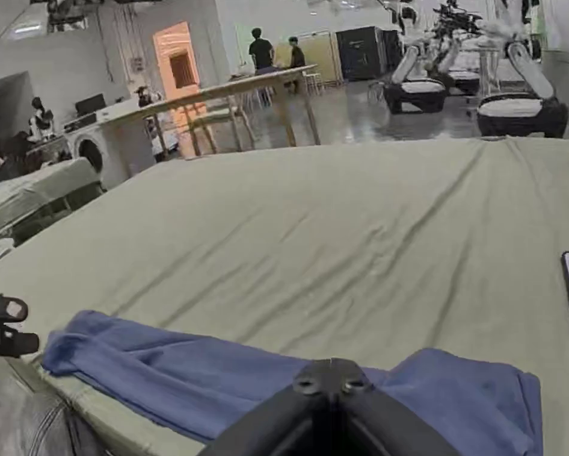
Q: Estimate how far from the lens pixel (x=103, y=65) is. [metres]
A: 6.886 metres from the camera.
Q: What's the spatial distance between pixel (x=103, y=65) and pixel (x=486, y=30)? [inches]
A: Somewhere around 317.6 inches.
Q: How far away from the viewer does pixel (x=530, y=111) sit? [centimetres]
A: It's 186.6 centimetres away.
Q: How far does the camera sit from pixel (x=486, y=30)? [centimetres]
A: 174.9 centimetres or so.
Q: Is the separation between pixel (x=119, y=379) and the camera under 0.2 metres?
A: no
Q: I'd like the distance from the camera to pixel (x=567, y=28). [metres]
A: Depth: 2.151 metres.
